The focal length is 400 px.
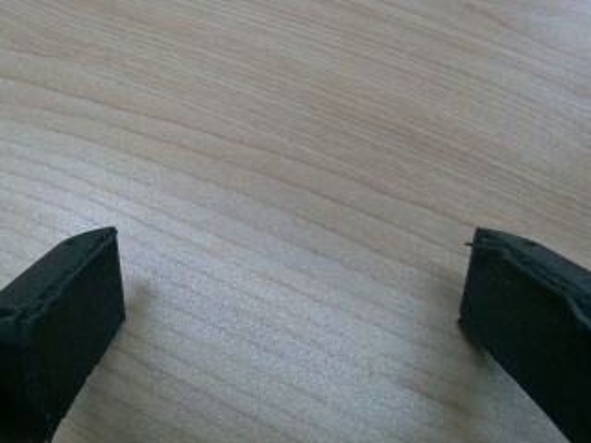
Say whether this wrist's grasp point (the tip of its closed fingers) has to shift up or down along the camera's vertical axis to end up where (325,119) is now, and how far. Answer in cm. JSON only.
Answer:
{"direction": "up", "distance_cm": 3.9}

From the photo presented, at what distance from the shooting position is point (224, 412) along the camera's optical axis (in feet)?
0.289

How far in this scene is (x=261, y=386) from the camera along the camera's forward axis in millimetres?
91

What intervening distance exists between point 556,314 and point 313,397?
0.051 m

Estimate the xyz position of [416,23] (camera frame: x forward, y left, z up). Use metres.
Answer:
(0.156, -0.045, 0.075)

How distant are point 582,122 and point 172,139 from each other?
131 millimetres

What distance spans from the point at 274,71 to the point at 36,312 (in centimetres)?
11.1

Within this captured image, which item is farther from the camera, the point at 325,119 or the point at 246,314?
the point at 325,119

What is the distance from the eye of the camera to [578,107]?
141 millimetres

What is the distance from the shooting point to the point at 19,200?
0.353 ft

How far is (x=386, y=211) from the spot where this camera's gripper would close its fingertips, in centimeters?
2.9

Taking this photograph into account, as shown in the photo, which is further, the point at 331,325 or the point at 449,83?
the point at 449,83

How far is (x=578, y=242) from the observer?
0.116 metres

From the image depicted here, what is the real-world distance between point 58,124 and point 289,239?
8.3 centimetres

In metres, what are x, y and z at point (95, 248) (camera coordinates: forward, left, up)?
(0.073, 0.038, -0.005)

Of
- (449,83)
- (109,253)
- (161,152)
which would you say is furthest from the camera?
(449,83)

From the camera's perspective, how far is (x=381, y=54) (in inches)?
5.78

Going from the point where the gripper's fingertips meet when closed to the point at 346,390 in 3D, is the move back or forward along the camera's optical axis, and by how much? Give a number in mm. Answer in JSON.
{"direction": "back", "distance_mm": 20}

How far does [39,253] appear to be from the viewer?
10.1 cm

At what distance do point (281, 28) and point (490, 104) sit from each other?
78 millimetres

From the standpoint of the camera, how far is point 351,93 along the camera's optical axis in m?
0.137

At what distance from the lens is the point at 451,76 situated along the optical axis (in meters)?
0.144

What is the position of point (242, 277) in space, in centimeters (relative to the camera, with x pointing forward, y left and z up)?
(10.3, 1.4, -1.5)

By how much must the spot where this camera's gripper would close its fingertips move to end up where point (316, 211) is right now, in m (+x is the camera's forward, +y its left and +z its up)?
(0.001, -0.008, 0.009)

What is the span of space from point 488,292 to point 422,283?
0.090 feet

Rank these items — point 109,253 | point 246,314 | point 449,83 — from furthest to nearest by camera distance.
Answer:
point 449,83 > point 246,314 > point 109,253

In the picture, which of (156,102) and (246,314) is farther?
(156,102)
